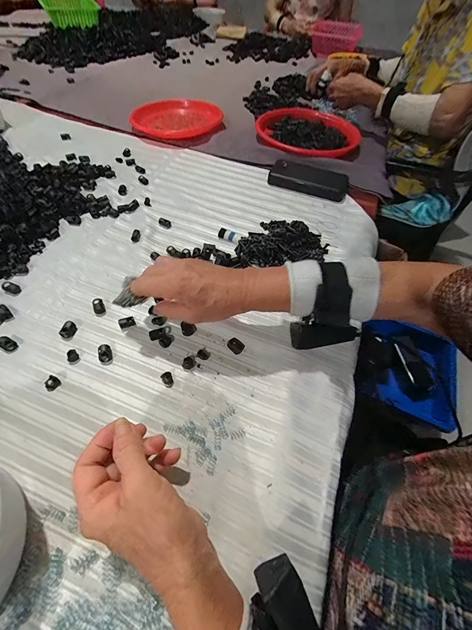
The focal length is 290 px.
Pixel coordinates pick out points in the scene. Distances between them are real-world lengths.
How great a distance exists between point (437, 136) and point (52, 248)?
749 mm

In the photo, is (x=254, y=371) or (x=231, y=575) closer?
(x=231, y=575)

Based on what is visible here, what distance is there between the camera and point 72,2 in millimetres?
1075

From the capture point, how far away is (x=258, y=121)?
0.654 meters

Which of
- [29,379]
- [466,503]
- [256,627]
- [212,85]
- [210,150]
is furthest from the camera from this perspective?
[212,85]

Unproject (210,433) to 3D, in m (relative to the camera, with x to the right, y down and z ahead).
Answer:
(-0.027, 0.125, 0.305)

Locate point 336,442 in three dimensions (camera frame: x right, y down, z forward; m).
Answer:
(0.106, 0.134, 0.305)

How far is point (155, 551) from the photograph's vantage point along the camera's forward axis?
0.183 meters

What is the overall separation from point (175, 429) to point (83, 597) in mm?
137

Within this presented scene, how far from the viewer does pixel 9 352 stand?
13.18 inches

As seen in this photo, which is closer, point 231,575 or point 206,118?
point 231,575

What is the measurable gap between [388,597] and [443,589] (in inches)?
2.26

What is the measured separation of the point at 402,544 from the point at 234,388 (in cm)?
20.4

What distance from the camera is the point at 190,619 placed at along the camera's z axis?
17.5 cm

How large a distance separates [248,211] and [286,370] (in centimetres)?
31.9

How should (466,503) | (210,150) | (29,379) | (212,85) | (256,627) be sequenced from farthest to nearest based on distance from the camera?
(212,85) > (210,150) > (29,379) > (466,503) > (256,627)

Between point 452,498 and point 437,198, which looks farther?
point 437,198

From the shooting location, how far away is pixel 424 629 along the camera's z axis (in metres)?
0.211

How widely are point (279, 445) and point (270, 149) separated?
1.963 ft

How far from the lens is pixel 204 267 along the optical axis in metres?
0.305

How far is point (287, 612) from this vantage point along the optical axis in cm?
19.9

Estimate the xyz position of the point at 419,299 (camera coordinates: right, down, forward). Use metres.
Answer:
(0.175, -0.015, 0.275)

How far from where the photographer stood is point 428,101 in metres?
0.498
